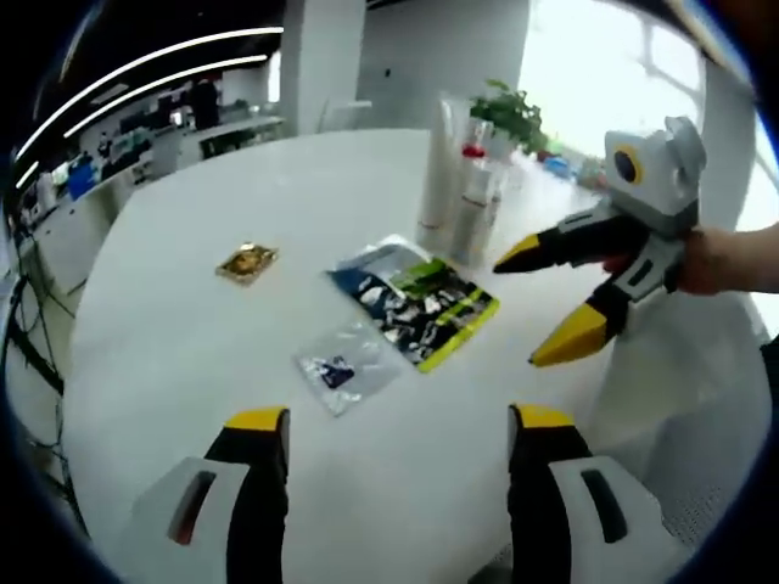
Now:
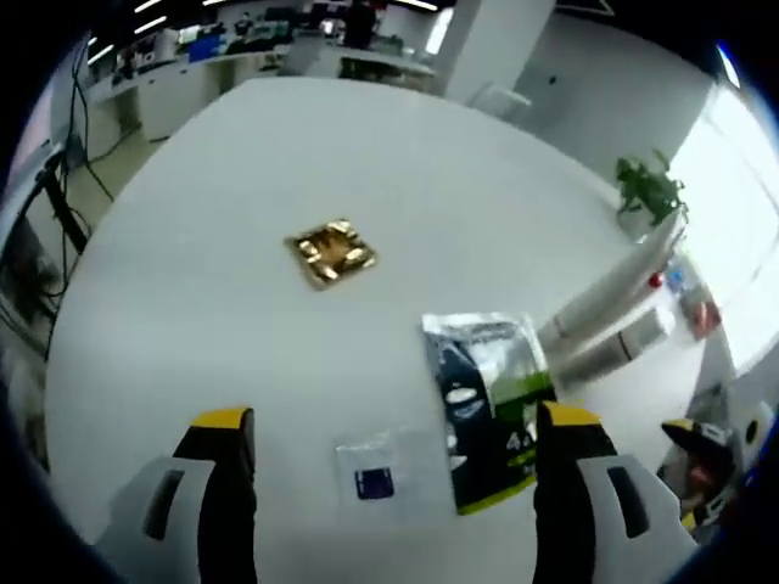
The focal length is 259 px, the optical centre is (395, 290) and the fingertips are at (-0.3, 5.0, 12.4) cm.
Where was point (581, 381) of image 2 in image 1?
[466, 249]
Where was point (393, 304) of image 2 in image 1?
[301, 271]
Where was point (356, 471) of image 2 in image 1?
[317, 369]
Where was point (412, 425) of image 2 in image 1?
[343, 325]
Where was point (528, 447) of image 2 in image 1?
[450, 305]
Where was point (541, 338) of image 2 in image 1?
[418, 243]
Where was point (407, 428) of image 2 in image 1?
[341, 327]
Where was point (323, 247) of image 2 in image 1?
[241, 262]
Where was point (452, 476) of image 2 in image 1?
[394, 346]
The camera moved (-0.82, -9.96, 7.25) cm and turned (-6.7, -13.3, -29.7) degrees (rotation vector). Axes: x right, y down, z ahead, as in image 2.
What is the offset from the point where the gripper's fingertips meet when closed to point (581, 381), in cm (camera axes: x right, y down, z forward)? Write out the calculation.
Same point in image 1: (466, 249)
Lens distortion: too large to triangulate
Estimated depth ≈ 18.4 cm
Right of the camera ≈ 17.3 cm
Down from the camera ≈ 8.4 cm
From the fingertips = (right, down, depth) - fingertips = (17.3, 8.4, 18.4) - (-0.3, 5.0, 12.4) = (17.6, 3.4, 6.0) cm
Would closing now pinch that exact spot? no
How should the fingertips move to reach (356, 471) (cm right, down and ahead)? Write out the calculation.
Same point in image 1: (317, 369)
Lens distortion: too large to triangulate
Estimated depth ≈ 13.2 cm
Right of the camera ≈ -2.5 cm
Down from the camera ≈ 11.3 cm
From the fingertips = (right, down, depth) - fingertips = (-2.5, 11.3, 13.2) - (-0.3, 5.0, 12.4) = (-2.2, 6.3, 0.8) cm
Would closing now pinch that exact spot? no
